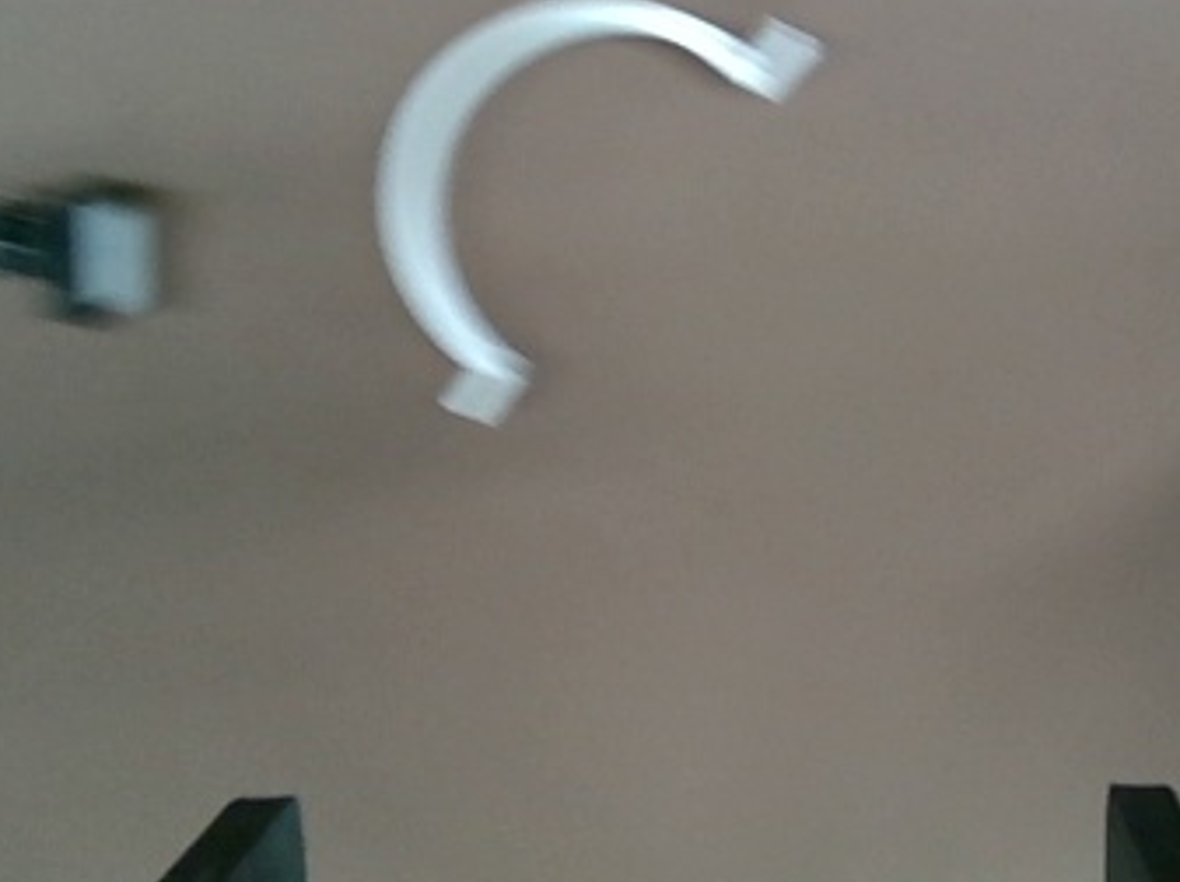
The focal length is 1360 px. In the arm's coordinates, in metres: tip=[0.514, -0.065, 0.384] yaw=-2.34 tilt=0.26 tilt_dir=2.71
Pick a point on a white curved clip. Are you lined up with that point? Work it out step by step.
White curved clip: at (768, 64)
Going straight down, the gripper lands at: (685, 144)
Error right in the image ~ 0.033 m
Error up in the image ~ 0.032 m
Image right, in the arm's axes = (cos(yaw), sin(yaw)) = (cos(-2.34), sin(-2.34)) = (-0.696, -0.718)
Image up, in the arm's axes = (-sin(yaw), cos(yaw)) = (0.718, -0.696)
Move = error right * image right + error up * image up = 0.033 * (-0.696, -0.718) + 0.032 * (0.718, -0.696) = (0.000, -0.046) m
Goal = tip + move = (0.514, -0.065) + (0.000, -0.046) = (0.514, -0.111) m
Distance to move = sqrt(0.000**2 + (-0.046)**2) = 0.046 m
Lined up (within 0.02 m)? 0.046 >= 0.02, so no
